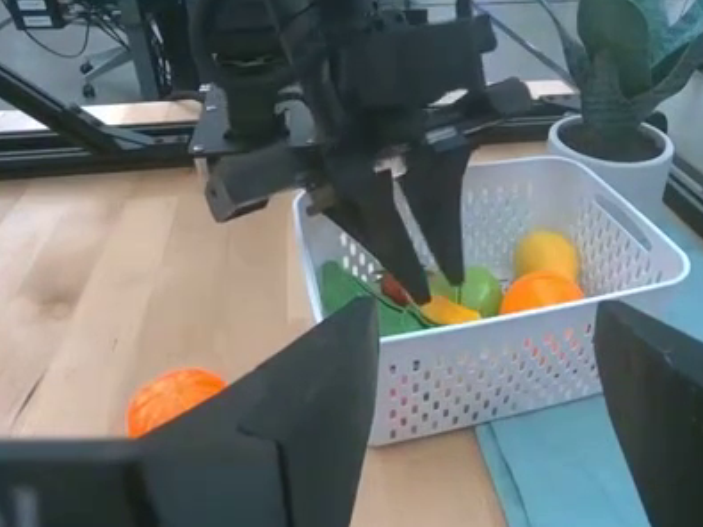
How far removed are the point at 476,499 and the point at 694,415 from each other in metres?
0.233

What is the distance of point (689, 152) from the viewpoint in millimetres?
2373

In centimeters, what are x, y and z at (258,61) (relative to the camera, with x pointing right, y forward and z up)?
(-8.2, 53.4, 18.4)

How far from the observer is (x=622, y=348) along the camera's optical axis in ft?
0.294

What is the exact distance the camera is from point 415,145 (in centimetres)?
29.2

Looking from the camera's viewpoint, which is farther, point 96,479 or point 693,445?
point 693,445

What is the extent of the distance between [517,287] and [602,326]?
24.3cm

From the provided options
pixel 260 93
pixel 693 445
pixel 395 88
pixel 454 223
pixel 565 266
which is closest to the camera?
pixel 693 445

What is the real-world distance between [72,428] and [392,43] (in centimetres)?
26.5

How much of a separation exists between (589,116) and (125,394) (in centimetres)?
36.7

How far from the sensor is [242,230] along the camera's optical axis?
49.7 cm

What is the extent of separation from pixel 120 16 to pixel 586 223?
5.896 ft

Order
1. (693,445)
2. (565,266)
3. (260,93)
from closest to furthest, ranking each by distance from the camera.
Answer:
(693,445), (565,266), (260,93)

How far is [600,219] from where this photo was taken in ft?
1.170

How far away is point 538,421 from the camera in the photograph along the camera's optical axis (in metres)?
0.309

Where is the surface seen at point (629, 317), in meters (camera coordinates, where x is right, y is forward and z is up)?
(0.047, 0.092, -0.009)

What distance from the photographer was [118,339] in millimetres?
397

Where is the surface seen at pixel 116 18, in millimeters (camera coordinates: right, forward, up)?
(-701, 1824, 740)

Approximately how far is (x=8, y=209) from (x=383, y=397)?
0.425 metres

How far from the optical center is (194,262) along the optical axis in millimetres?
462

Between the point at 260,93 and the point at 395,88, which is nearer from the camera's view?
the point at 395,88

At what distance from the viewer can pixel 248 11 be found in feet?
1.632

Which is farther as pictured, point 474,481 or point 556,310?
point 474,481
